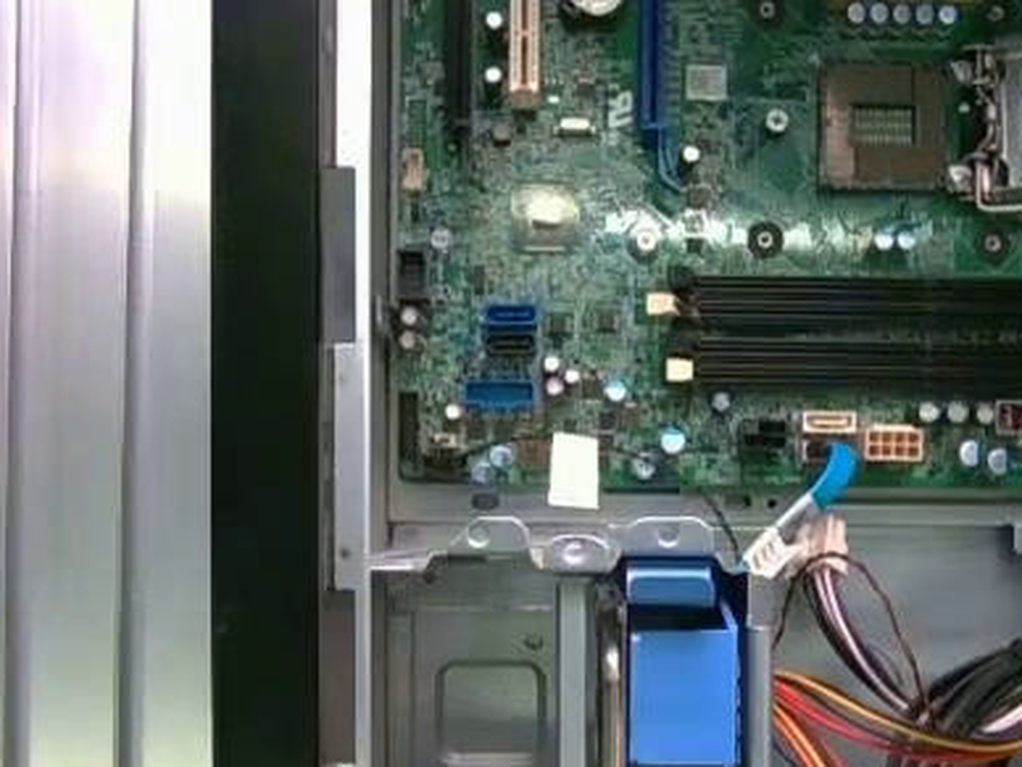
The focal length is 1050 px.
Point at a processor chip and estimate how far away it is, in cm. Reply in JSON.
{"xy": [886, 112], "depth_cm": 33.4}
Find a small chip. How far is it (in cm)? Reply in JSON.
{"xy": [704, 80], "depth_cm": 33.3}
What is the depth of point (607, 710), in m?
0.205
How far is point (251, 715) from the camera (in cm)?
18.1
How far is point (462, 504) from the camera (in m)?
0.339
